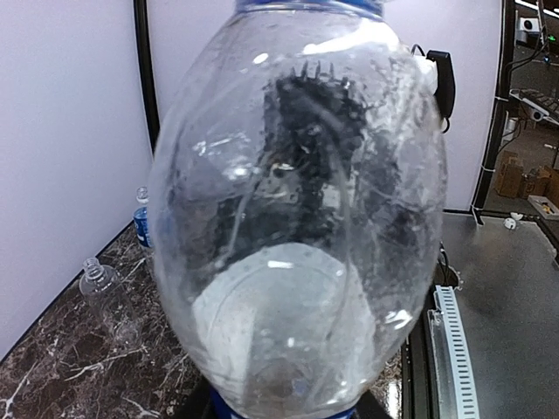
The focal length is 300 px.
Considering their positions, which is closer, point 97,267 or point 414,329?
point 97,267

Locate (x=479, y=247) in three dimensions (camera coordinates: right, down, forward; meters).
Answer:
(0.530, 0.096, 0.637)

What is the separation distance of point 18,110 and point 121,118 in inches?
13.44

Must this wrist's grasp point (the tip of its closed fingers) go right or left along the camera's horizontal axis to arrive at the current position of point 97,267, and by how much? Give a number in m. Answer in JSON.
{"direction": "left", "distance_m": 0.264}

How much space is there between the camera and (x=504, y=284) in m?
0.518

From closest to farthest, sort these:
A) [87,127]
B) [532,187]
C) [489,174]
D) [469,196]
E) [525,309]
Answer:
1. [525,309]
2. [87,127]
3. [489,174]
4. [469,196]
5. [532,187]

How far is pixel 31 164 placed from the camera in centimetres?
48.3

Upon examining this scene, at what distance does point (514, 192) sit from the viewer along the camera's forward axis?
240.2 cm

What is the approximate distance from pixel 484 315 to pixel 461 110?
0.519 m

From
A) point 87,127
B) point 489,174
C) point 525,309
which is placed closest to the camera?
point 525,309

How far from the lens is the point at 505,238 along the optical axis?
656 mm

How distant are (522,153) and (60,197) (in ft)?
12.223

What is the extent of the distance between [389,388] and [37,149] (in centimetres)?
79.3

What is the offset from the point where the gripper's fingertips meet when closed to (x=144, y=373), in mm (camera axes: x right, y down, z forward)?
(-209, 210, 315)

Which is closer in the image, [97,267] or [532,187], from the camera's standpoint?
[97,267]

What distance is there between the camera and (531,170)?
2.353 m

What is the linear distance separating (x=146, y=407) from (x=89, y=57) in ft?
2.509

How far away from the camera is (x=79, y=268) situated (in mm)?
641

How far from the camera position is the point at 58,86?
20.46 inches

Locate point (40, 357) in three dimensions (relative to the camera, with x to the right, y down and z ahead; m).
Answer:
(-0.436, 0.277, 0.399)

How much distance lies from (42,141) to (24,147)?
5.1cm

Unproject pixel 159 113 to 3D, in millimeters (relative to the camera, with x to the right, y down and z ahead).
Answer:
(-364, -313, 890)

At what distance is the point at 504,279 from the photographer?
0.530 m

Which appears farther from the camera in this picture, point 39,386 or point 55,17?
point 55,17

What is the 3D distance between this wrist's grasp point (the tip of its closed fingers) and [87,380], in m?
0.482

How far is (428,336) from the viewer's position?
0.443m

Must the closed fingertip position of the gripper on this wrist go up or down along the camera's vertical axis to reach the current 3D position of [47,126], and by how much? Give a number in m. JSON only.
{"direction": "up", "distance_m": 0.237}
